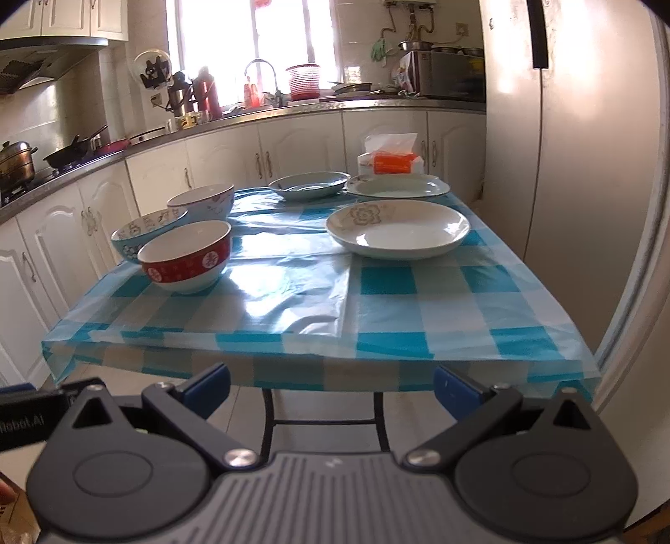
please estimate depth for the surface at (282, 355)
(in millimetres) About 219 millimetres
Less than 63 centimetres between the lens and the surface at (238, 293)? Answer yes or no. Yes
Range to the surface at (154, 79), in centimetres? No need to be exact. About 138 centimetres
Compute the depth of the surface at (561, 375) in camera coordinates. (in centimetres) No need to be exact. About 19 centimetres
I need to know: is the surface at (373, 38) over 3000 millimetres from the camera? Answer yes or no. No
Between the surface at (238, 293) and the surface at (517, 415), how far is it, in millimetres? About 274 millimetres
